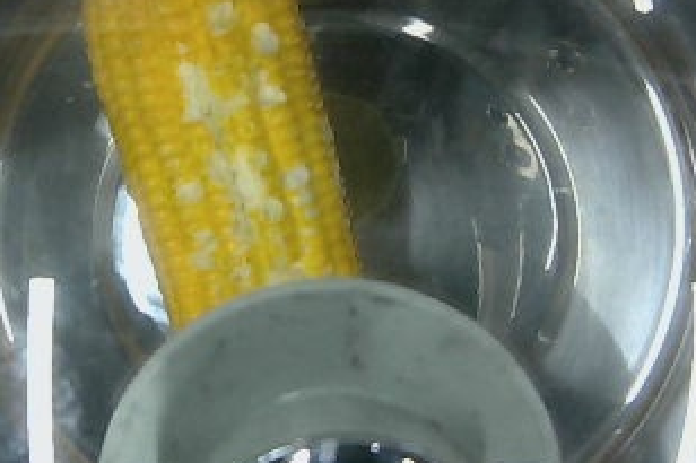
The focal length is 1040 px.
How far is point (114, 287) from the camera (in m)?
0.287
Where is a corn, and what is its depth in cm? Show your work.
Pixel: (218, 136)
Endpoints: (116, 149), (317, 87)
Size in pixels = sqrt((317 - 116)^2 + (149 - 87)^2) = 210 px
Real size ≈ 4.9 cm
Depth = focal length * real size / size in pixels = 1040 * 4.9 / 210 = 24.3 cm
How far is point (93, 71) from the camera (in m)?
0.246
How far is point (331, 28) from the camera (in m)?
0.281
